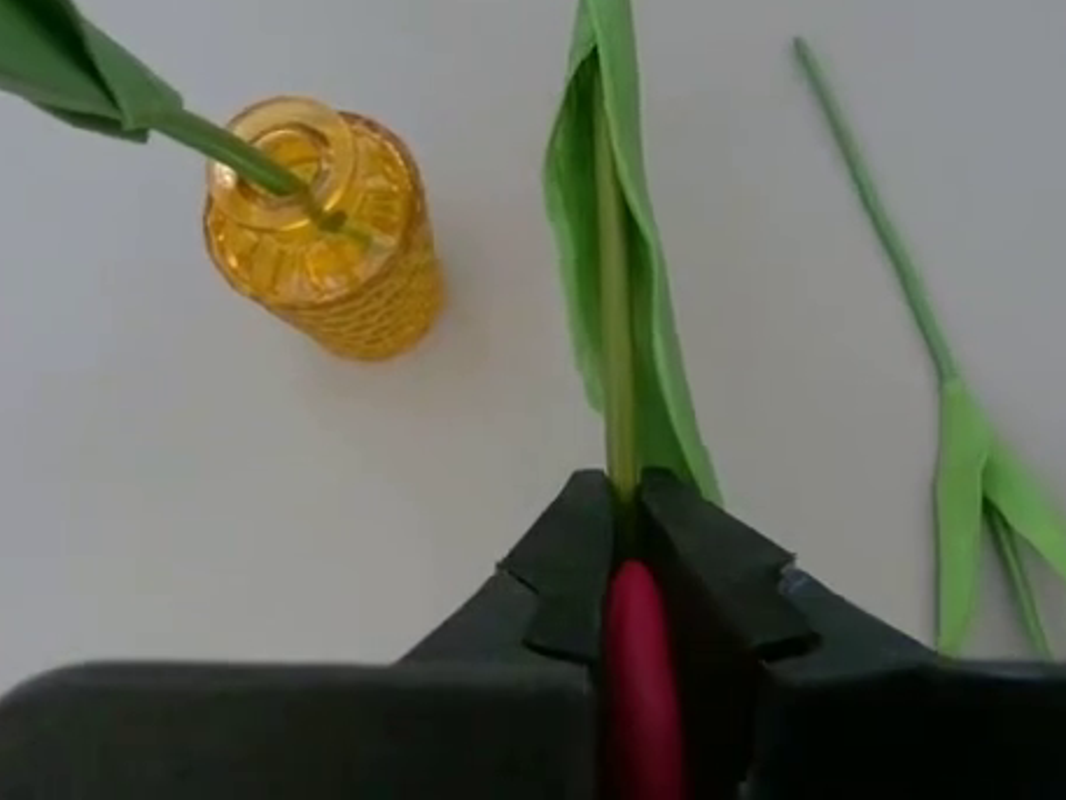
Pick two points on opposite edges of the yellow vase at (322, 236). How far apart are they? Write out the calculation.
Real span: about 6.8 cm
Edges: (273, 313), (390, 133)
Span in pixels = sqrt((390 - 273)^2 + (313 - 133)^2) = 215 px
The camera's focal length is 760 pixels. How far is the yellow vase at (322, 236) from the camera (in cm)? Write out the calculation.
Depth = focal length * real span / span in pixels = 760 * 6.8 / 215 = 24.0 cm
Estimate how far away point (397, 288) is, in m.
0.258
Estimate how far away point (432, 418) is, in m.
0.301
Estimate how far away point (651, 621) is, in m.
0.080
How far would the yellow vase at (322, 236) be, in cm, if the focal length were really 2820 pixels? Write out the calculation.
Depth = focal length * real span / span in pixels = 2820 * 6.8 / 215 = 89.2 cm
